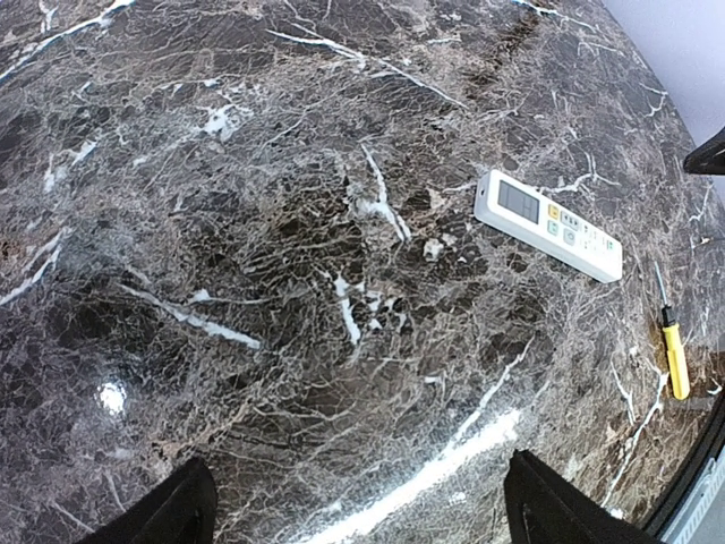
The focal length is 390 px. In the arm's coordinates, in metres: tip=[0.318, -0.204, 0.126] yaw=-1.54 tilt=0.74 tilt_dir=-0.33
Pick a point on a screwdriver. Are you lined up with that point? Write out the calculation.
Screwdriver: pixel (671, 328)
Spot straight below the gripper: (296, 427)
Error right in the image: about 0.359 m
Error up in the image: about 0.050 m
Image right, in the arm's axes = (cos(yaw), sin(yaw)) = (cos(-1.54), sin(-1.54)) = (0.031, -1.000)
Image up, in the arm's axes = (-sin(yaw), cos(yaw)) = (1.000, 0.031)
Move = error right * image right + error up * image up = 0.359 * (0.031, -1.000) + 0.050 * (1.000, 0.031) = (0.061, -0.357) m
New position = tip + move = (0.318, -0.204) + (0.061, -0.357) = (0.379, -0.561) m
Length of the move = sqrt(0.061^2 + (-0.357)^2) = 0.362 m
Lined up (within 0.02 m)? 0.362 >= 0.02, so no
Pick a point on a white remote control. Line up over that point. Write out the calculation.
White remote control: pixel (510, 204)
Spot straight below the gripper: (296, 427)
Error right in the image: about 0.140 m
Error up in the image: about 0.139 m
Image right, in the arm's axes = (cos(yaw), sin(yaw)) = (cos(-1.54), sin(-1.54)) = (0.031, -1.000)
Image up, in the arm's axes = (-sin(yaw), cos(yaw)) = (1.000, 0.031)
Move = error right * image right + error up * image up = 0.140 * (0.031, -1.000) + 0.139 * (1.000, 0.031) = (0.143, -0.136) m
New position = tip + move = (0.318, -0.204) + (0.143, -0.136) = (0.461, -0.340) m
Length of the move = sqrt(0.143^2 + (-0.136)^2) = 0.197 m
Lined up to begin with (within 0.02 m)? 0.197 >= 0.02, so no
